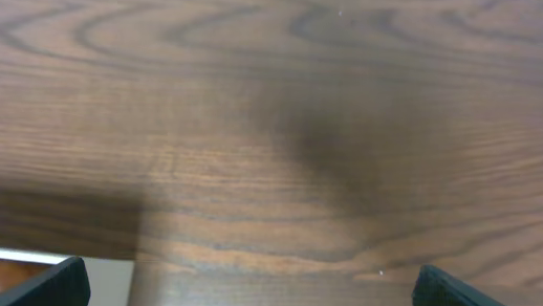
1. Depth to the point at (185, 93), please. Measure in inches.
About 13.6 inches.
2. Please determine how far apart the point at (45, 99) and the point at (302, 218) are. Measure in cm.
About 28.8 centimeters.
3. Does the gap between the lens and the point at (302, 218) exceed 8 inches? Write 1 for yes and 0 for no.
1
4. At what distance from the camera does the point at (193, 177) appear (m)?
About 0.318 meters.
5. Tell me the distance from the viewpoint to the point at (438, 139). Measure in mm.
About 338 millimeters.
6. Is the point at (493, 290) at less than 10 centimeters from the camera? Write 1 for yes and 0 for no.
0
